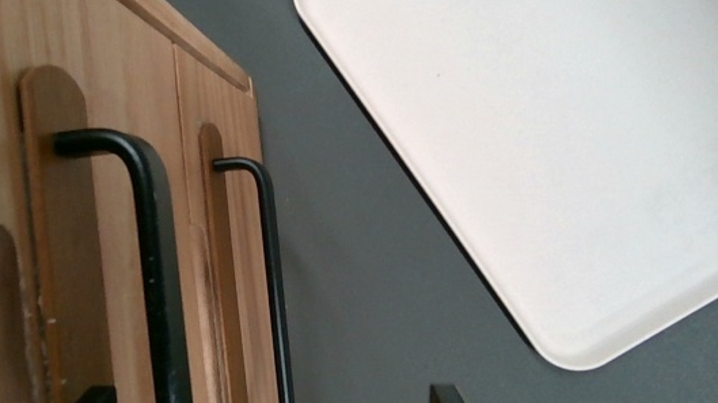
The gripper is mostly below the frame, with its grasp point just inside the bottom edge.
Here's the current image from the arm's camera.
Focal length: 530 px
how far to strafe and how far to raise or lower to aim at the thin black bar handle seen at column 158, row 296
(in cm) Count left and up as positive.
(3.4, 2.8)
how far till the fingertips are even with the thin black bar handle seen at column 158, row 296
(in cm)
0.5
